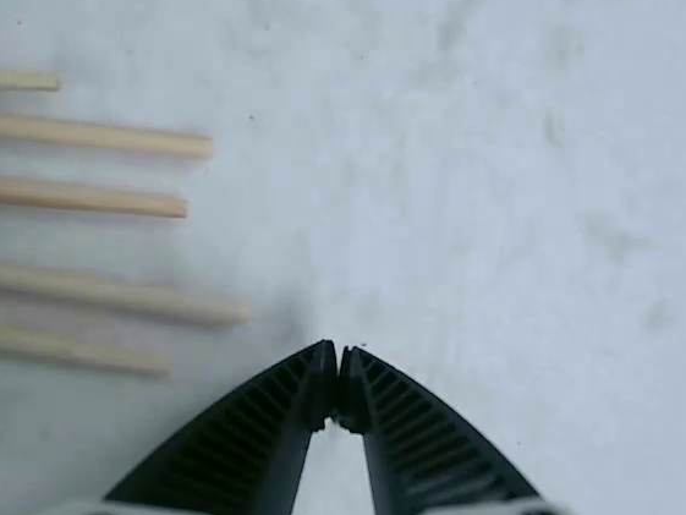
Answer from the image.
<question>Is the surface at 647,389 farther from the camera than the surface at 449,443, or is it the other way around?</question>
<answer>The surface at 647,389, I'd say.</answer>
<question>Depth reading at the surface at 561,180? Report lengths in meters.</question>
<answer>Roughly 0.168m from the viewpoint.</answer>
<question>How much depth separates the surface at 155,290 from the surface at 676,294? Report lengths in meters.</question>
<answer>About 0.047m.</answer>
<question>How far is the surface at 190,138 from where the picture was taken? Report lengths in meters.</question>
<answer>Around 0.136m.</answer>
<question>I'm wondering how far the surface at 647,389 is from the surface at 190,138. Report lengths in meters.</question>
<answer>Approximately 0.156m.</answer>
